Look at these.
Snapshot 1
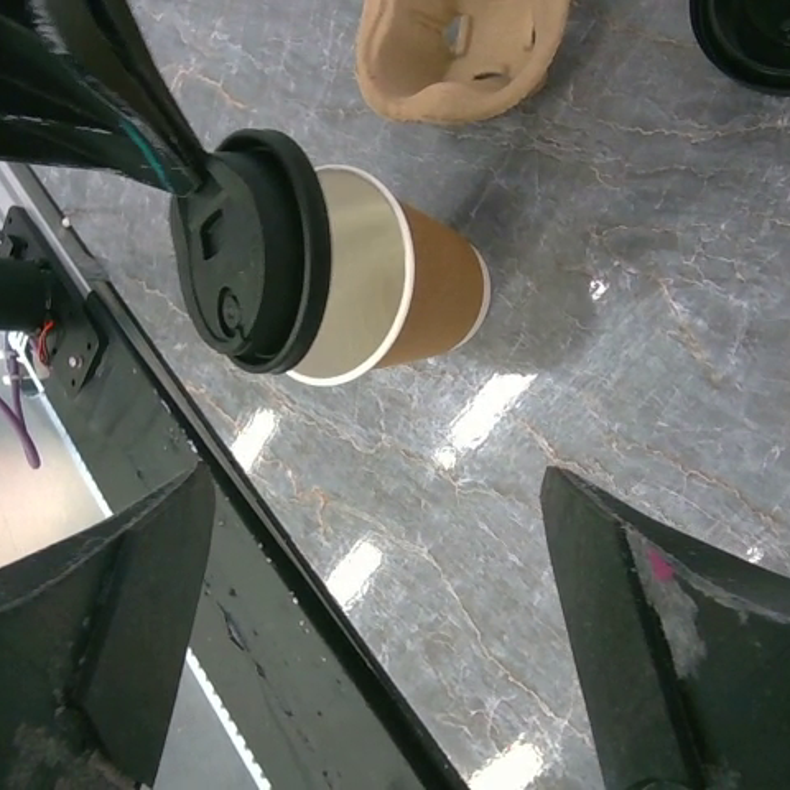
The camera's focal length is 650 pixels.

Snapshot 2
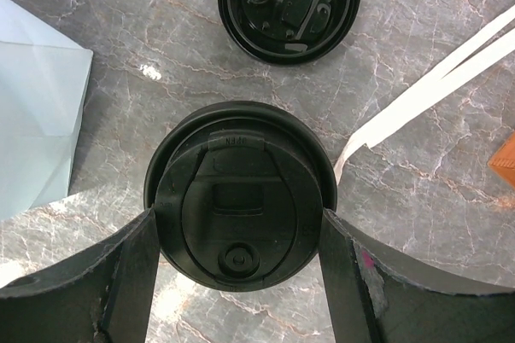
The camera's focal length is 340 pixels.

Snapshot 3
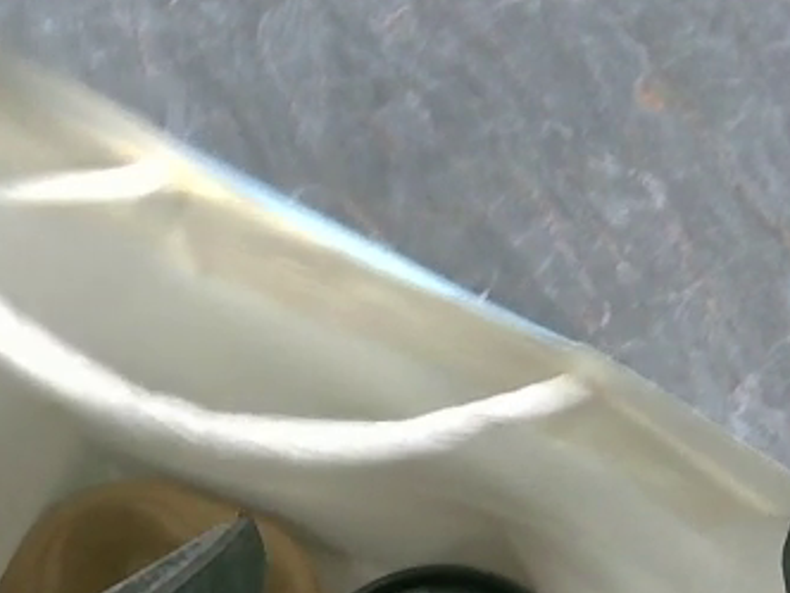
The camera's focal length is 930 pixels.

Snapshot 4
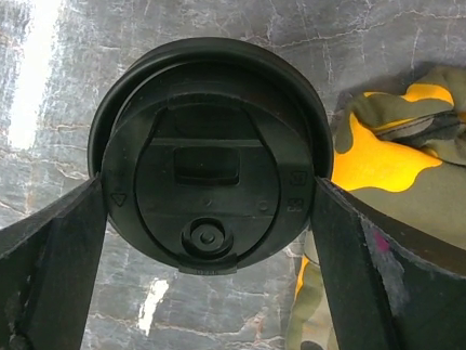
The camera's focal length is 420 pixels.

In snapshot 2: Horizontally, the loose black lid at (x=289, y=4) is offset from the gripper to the right.
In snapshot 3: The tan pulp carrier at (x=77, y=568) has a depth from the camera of 31.6 centimeters.
